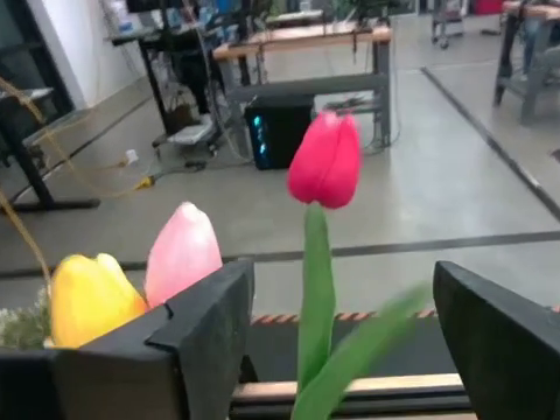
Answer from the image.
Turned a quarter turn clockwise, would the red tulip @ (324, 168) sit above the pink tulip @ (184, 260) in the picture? no
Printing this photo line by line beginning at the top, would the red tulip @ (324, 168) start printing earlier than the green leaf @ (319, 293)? yes
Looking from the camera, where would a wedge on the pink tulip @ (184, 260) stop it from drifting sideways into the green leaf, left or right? right
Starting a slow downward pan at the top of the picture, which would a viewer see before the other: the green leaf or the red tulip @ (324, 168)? the red tulip
